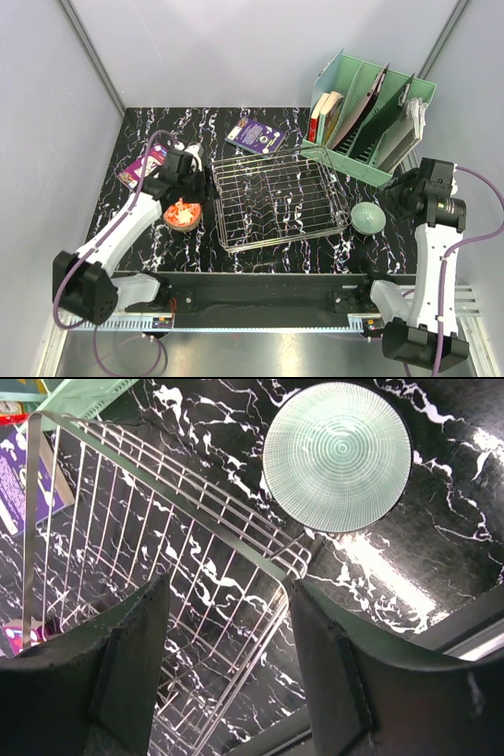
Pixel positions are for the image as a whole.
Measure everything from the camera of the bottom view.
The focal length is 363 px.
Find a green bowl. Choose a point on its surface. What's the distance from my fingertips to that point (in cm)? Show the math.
Where the fingertips would meet: at (227, 585), depth ≈ 14.9 cm
Green bowl: at (338, 455), depth ≈ 27.3 cm
Ahead = object depth - fingertip depth = 27.3 - 14.9 = 12.4 cm
Right of the fingertips ≈ 8.2 cm
Down from the fingertips ≈ -8.2 cm
Straight-line distance = sqrt(ahead^2 + right^2 + down^2) = sqrt(12.4^2 + 8.2^2 + (-8.2)^2) = 17.0 cm
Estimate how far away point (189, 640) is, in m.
0.514
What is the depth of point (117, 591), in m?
0.562
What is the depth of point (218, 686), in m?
0.518
